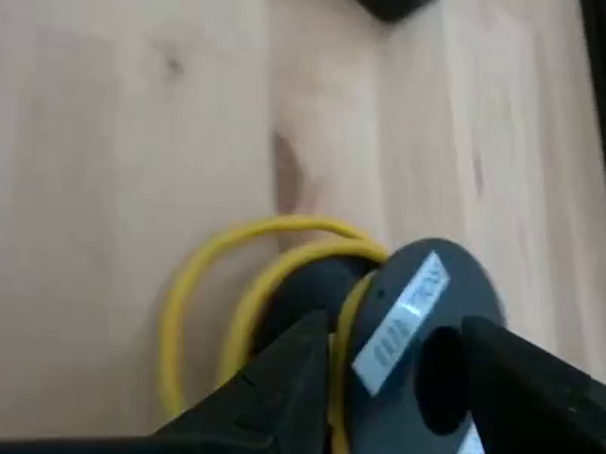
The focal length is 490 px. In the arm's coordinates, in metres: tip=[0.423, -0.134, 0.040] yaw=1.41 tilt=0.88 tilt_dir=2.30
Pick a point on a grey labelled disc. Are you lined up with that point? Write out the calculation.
Grey labelled disc: pixel (412, 352)
Going straight down, the gripper lands at: (399, 334)
Offset right in the image ≈ 0.001 m
Offset up in the image ≈ -0.005 m
Image right, in the arm's axes = (cos(yaw), sin(yaw)) = (cos(1.41), sin(1.41)) = (0.160, 0.987)
Image up, in the arm's axes = (-sin(yaw), cos(yaw)) = (-0.987, 0.160)
Move = offset right * image right + offset up * image up = 0.001 * (0.160, 0.987) + (-0.005) * (-0.987, 0.160) = (0.005, 0.000) m
Target = tip + move = (0.423, -0.134) + (0.005, 0.000) = (0.428, -0.134) m
Distance to move = sqrt(0.005^2 + 0.000^2) = 0.005 m
Lined up (within 0.02 m)? 0.005 < 0.02, so yes
